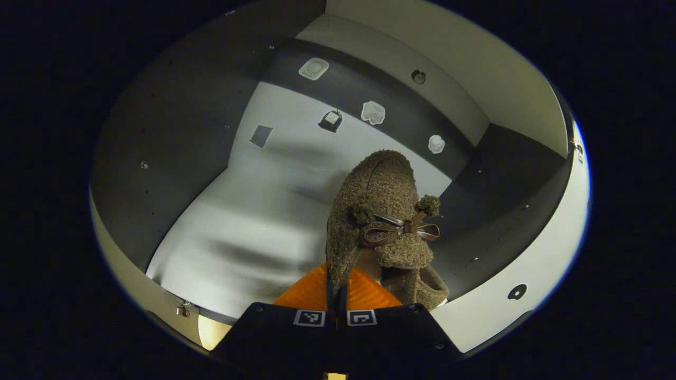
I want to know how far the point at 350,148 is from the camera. 29.0 centimetres
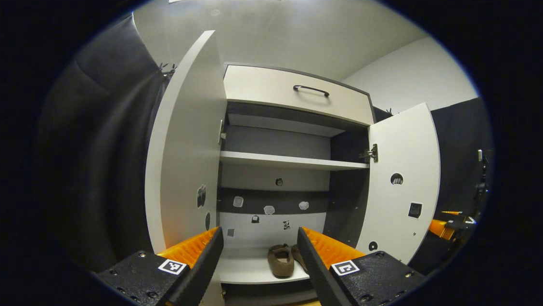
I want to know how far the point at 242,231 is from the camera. 55.4 centimetres
